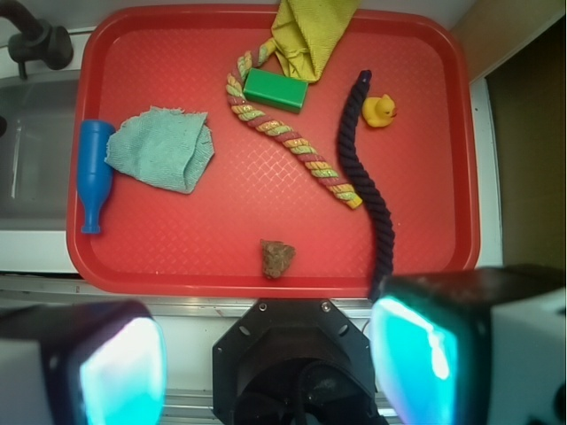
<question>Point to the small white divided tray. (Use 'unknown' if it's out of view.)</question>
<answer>unknown</answer>
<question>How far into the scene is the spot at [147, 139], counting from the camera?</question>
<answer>About 28.0 cm.</answer>
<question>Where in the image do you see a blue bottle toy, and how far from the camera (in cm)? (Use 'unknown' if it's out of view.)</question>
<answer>[93, 173], 25.9 cm</answer>
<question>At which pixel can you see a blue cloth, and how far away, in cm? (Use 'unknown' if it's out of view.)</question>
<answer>[162, 149], 28.0 cm</answer>
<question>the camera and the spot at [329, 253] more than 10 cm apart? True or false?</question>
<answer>True.</answer>
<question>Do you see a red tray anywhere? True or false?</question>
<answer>True.</answer>
